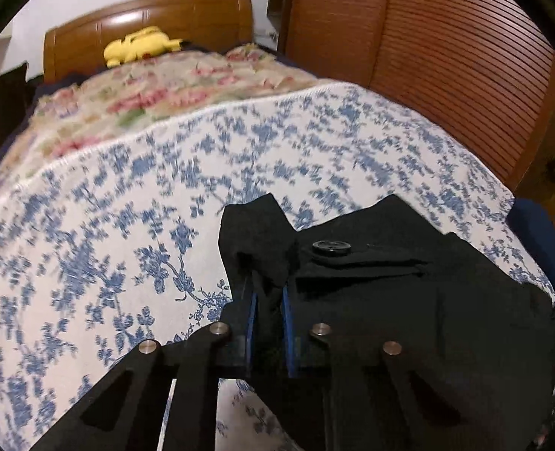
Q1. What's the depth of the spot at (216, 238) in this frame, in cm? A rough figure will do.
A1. 24 cm

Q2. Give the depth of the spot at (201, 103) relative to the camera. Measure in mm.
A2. 503 mm

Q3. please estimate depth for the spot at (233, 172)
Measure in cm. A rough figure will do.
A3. 32 cm

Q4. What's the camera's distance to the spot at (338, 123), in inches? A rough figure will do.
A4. 18 in

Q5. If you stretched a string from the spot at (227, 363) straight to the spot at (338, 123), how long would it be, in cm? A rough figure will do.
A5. 49 cm

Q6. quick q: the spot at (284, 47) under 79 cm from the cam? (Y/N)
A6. N

